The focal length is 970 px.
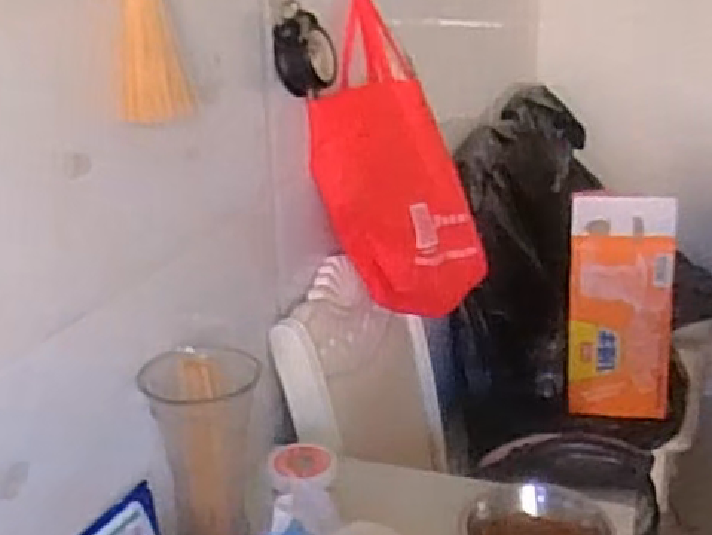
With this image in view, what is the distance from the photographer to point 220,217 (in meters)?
1.08

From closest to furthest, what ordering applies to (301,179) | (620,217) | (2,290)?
1. (2,290)
2. (301,179)
3. (620,217)

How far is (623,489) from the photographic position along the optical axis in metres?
1.30

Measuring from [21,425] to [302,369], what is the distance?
0.49 metres

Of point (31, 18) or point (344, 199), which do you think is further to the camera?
point (344, 199)

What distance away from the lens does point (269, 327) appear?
1.24 m

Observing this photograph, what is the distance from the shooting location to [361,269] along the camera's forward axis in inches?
53.52

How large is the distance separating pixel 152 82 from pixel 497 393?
1277mm

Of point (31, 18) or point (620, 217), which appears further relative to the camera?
point (620, 217)

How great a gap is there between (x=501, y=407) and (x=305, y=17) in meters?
1.07

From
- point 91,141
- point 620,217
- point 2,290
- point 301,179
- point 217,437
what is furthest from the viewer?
point 620,217

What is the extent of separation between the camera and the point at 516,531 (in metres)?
1.04

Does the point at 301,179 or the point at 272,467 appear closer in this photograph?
the point at 272,467

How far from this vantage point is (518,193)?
2.13 m

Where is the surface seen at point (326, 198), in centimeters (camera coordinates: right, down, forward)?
(-4.0, -9.4, 132.7)

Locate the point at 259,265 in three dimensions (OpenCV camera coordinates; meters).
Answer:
(-0.119, -0.003, 1.199)

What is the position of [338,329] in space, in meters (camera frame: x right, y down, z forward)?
(-0.025, 0.085, 1.346)

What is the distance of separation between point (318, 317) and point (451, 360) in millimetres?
758

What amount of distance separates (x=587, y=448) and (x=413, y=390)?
1.091 ft

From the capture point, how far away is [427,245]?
1.39m

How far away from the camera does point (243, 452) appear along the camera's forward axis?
3.216ft

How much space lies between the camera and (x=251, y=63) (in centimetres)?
111.2

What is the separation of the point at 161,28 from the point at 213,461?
16.58 inches
